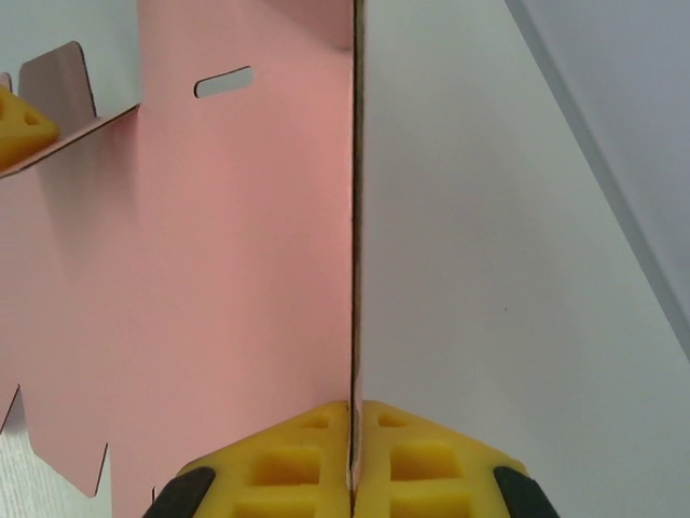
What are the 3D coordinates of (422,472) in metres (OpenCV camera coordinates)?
(0.013, 0.037, 0.072)

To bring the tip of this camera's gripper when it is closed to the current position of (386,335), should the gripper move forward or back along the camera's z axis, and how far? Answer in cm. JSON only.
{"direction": "forward", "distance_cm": 23.9}

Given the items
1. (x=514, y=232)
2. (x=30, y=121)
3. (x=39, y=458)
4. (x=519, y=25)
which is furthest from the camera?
(x=519, y=25)

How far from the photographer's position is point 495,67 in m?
0.440

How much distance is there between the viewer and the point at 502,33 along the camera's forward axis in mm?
456

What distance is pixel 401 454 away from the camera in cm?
7.1

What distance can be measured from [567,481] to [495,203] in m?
0.243

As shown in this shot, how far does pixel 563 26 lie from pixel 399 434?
20.99 inches

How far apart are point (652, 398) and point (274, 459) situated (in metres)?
0.436

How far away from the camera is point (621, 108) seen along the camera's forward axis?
0.433 m

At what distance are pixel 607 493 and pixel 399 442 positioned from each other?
0.380 m

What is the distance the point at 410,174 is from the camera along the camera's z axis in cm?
37.8

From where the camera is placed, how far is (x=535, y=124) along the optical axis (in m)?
0.433

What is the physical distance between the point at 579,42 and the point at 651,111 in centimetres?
10.9

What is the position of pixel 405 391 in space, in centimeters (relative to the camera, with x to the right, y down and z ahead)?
(4.5, 10.2, 32.5)

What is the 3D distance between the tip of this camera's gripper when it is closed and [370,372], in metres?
0.233

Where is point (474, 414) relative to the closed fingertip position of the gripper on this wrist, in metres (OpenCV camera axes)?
(0.101, 0.089, 0.241)

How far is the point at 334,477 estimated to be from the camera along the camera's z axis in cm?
6.3

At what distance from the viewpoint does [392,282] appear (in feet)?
1.135

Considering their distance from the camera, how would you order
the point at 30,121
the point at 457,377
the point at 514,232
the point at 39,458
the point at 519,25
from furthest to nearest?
the point at 519,25
the point at 514,232
the point at 457,377
the point at 39,458
the point at 30,121

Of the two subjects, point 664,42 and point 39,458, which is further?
point 664,42

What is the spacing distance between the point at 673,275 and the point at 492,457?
0.484 meters

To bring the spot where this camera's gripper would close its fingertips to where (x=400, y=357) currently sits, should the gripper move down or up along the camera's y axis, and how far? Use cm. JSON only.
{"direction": "down", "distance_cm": 4.2}

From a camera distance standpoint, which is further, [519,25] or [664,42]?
[519,25]

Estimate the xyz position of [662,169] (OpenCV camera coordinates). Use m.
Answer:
(0.315, -0.088, 0.416)

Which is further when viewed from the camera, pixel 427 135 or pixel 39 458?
pixel 427 135

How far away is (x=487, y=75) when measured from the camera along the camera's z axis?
0.435 m
